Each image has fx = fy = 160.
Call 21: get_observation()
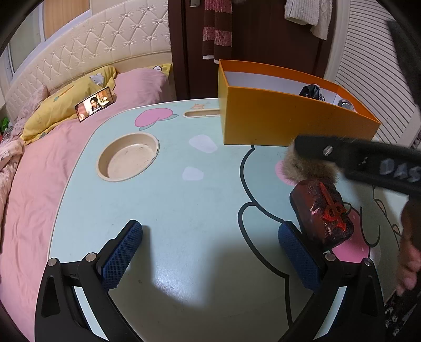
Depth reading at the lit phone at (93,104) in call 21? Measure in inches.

16.8 inches.

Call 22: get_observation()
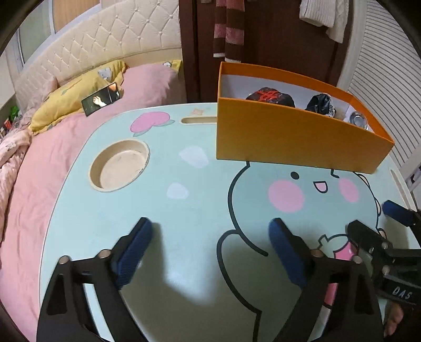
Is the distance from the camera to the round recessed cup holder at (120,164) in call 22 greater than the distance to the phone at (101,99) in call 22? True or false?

False.

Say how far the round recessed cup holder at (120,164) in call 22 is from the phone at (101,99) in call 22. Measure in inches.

18.4 inches.

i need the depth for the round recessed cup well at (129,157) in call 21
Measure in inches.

6.9 inches.

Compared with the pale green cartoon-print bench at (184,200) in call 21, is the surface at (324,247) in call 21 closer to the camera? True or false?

True.

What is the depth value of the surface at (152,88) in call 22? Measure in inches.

18.8 inches.

